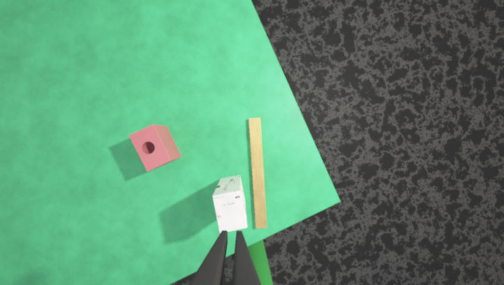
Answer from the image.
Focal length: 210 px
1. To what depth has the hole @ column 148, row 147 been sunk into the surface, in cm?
2.7
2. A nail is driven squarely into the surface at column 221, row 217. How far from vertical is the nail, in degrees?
0
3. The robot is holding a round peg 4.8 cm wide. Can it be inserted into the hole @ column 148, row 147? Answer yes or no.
No.
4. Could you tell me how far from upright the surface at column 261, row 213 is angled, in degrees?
90
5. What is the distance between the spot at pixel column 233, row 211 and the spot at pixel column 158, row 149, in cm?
17.7
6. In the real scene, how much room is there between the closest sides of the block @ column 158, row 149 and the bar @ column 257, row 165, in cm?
14.9
